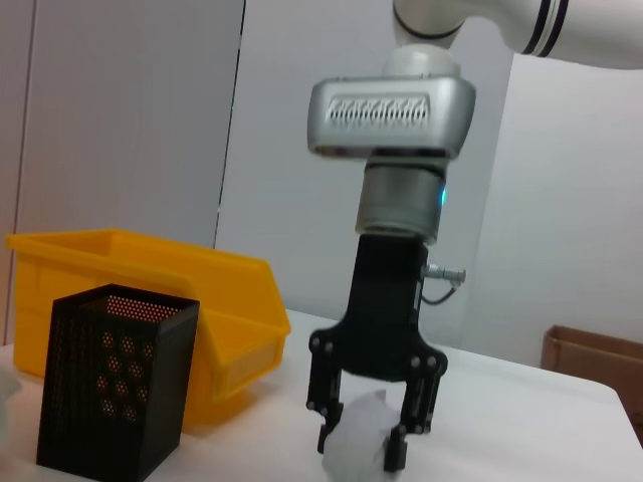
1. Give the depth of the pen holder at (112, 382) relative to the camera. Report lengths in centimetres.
~38.9 cm
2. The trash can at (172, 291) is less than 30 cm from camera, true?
no
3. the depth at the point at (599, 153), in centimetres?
~253.3 cm
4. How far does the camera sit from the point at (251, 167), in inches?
~37.8 in
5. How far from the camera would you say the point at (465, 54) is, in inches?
~33.8 in
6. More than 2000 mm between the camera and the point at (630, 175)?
yes
